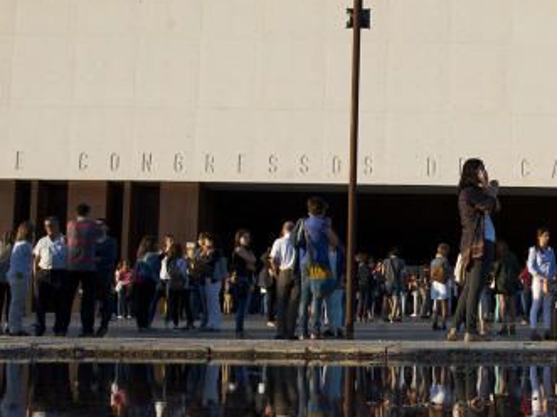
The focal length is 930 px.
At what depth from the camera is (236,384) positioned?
19.4 feet

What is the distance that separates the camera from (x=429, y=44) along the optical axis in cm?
3030

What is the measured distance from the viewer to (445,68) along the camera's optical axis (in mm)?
30086

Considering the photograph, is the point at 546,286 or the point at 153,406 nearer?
the point at 153,406

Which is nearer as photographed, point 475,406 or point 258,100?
point 475,406

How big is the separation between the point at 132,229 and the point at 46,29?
6.84 meters

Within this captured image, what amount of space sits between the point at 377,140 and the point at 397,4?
14.8 feet

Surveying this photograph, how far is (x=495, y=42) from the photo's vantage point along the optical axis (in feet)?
98.3

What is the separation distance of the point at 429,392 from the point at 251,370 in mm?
2235

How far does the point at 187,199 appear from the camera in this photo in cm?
3111

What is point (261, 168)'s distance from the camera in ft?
99.9

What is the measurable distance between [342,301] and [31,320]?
1515 cm

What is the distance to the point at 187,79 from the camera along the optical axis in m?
31.3

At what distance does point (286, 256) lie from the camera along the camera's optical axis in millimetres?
12070

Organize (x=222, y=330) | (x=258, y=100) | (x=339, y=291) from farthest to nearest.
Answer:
(x=258, y=100), (x=222, y=330), (x=339, y=291)

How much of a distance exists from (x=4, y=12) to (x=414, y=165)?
13611mm

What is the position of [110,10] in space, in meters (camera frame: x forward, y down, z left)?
(32.06, -6.11, 5.00)

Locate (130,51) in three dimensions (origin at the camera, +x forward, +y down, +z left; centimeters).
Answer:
(3181, -486, 440)

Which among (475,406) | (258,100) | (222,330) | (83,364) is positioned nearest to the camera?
(475,406)

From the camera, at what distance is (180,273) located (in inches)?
691

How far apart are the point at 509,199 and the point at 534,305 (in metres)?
20.9

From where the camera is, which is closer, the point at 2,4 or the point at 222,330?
the point at 222,330

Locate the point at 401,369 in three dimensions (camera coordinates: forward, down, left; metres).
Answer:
(7.28, 1.26, -0.95)
